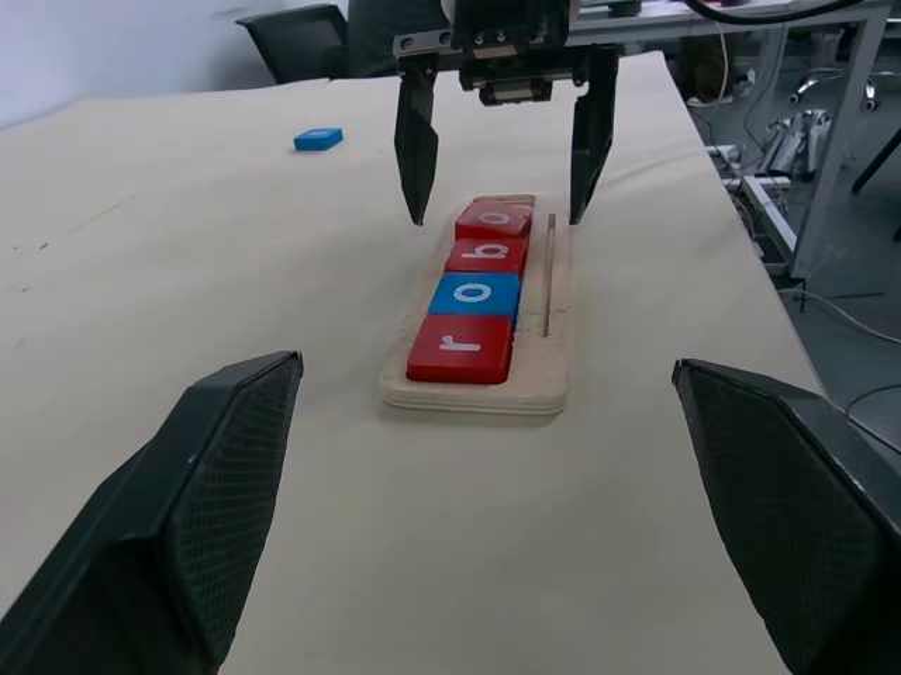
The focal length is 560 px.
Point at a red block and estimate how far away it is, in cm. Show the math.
Location: (465, 350)
Opposite edges: (413, 347), (512, 351)
Size in the image = sqrt((512 - 413)^2 + (351 - 347)^2) = 99 px
Real size ≈ 3.3 cm
Depth = focal length * real size / size in the image = 560 * 3.3 / 99 = 18.7 cm
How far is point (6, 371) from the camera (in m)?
0.225
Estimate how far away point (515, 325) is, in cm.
19.9
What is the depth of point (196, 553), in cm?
6.2
